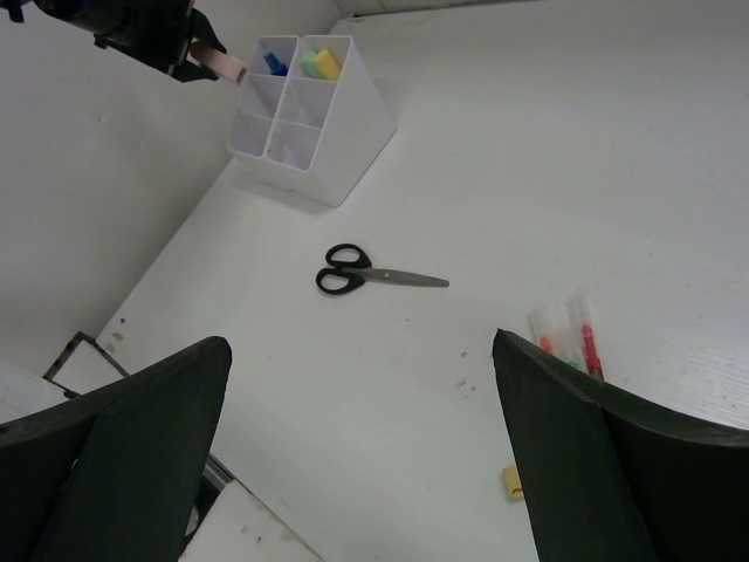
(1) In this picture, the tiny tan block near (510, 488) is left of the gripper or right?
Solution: right
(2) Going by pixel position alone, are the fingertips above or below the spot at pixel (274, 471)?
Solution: above
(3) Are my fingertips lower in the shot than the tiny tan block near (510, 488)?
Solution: no
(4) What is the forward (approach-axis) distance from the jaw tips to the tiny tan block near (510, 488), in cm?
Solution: about 1.9 cm
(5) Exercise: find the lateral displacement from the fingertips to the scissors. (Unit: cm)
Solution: left by 1.5 cm
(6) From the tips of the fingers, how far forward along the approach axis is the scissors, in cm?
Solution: about 25.8 cm
